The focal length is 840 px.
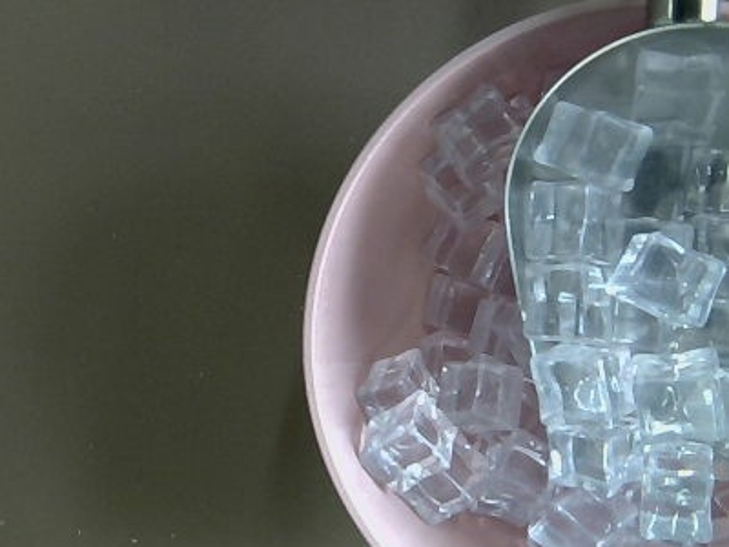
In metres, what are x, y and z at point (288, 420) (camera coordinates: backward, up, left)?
(-0.344, -0.060, 0.031)

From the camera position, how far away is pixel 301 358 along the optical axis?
34.4 centimetres

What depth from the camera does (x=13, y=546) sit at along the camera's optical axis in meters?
0.344

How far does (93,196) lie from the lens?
34.4 cm

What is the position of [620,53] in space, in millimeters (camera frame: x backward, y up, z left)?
(-239, 61, -71)

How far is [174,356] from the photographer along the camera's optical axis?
1.128 feet

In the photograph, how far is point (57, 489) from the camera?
34.4 centimetres

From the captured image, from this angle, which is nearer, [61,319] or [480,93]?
[480,93]

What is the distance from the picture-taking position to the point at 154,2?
34.4 centimetres

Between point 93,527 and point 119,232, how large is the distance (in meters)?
0.123

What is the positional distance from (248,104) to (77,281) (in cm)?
10.1

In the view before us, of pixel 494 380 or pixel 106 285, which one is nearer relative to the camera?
pixel 494 380

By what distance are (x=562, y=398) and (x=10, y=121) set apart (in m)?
0.245

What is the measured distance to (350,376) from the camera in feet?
0.926

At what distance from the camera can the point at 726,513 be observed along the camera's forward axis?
0.904 ft

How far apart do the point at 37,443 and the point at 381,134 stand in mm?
205

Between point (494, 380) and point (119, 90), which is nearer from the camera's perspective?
point (494, 380)

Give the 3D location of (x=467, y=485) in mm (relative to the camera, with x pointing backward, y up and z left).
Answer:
(-283, -72, -35)

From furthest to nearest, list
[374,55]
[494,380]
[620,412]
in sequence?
[374,55], [494,380], [620,412]

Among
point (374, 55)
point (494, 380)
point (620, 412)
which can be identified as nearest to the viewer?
point (620, 412)

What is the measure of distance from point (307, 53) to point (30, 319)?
15.7 cm

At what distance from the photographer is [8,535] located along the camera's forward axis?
0.344m

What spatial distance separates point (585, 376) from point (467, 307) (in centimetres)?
6.4
